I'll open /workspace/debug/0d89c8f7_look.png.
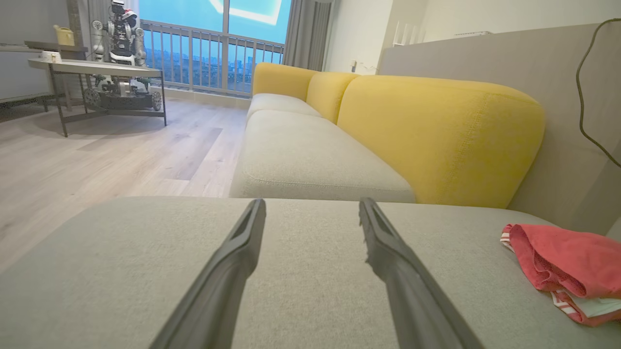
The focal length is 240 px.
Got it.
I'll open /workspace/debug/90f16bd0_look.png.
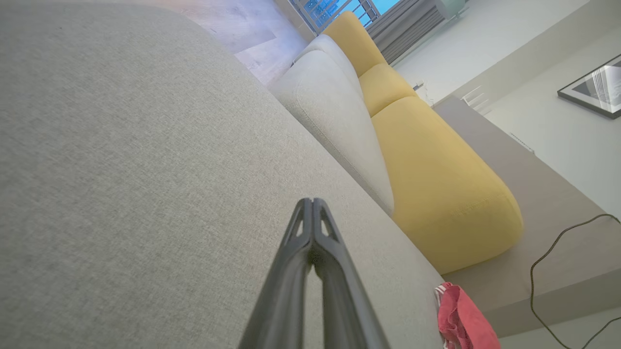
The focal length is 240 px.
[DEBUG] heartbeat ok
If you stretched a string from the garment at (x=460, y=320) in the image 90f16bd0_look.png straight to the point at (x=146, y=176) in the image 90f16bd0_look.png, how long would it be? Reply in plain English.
52.3 cm
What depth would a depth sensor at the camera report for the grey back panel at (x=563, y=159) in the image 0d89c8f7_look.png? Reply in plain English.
Maybe 65.4 cm.
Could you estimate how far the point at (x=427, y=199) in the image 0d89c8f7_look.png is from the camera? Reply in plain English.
76.9 cm or so.
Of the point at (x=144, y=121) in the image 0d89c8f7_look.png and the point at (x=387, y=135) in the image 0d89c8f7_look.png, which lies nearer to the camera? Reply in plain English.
It looks like the point at (x=387, y=135) in the image 0d89c8f7_look.png is nearer.
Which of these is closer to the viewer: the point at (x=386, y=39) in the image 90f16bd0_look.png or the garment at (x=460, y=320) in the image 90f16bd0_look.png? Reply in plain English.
Closer: the garment at (x=460, y=320) in the image 90f16bd0_look.png
